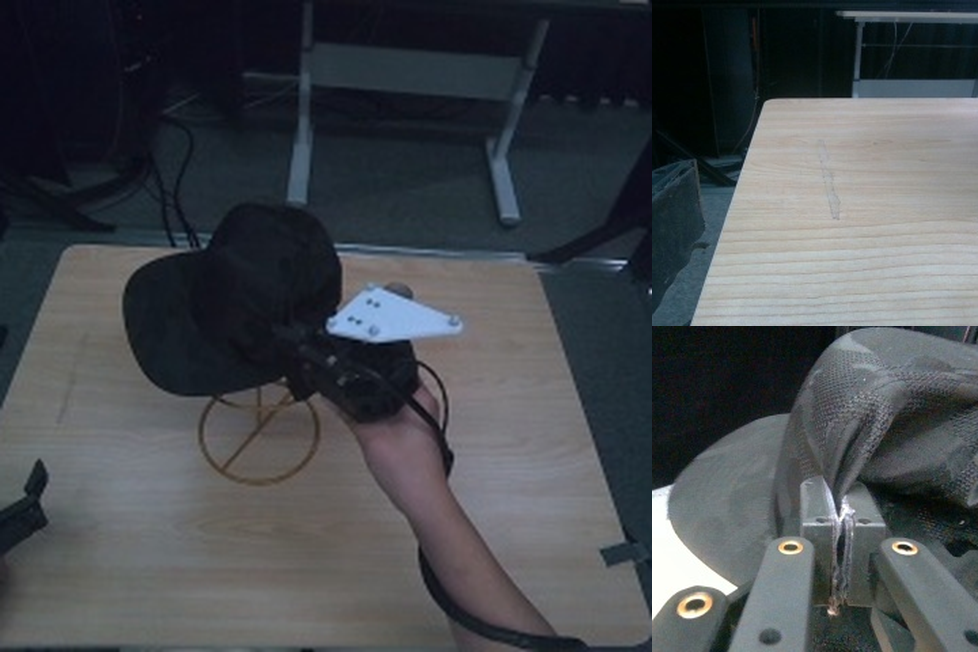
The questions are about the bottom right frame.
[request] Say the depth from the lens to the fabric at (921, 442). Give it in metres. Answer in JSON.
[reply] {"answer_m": 0.111}
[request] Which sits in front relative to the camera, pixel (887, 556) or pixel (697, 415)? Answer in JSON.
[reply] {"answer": "pixel (887, 556)"}
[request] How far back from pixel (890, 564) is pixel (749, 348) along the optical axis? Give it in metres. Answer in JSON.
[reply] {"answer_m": 1.101}
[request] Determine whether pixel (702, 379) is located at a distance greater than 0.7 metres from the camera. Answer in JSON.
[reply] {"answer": true}
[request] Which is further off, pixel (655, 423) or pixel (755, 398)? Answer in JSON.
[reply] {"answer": "pixel (755, 398)"}
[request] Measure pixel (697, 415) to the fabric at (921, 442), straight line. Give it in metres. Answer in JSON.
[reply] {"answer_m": 1.195}
